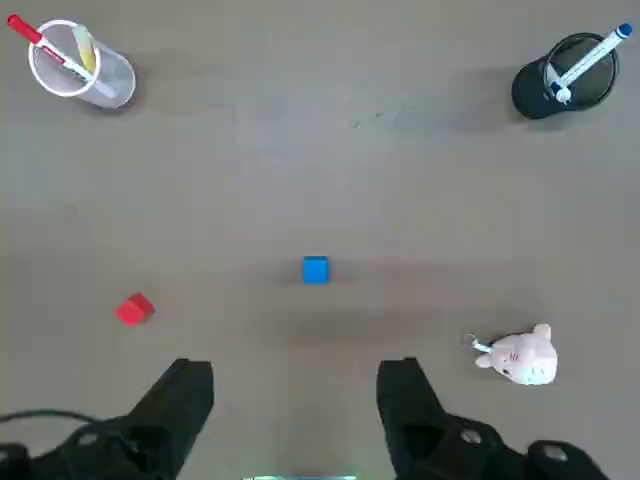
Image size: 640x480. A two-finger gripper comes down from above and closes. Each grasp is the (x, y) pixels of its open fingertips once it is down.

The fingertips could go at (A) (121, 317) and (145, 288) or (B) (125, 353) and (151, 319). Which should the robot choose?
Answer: A

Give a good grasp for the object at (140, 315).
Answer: [[125, 325], [153, 290]]

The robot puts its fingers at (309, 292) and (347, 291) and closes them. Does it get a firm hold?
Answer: No

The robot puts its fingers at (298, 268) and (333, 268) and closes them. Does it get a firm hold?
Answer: Yes

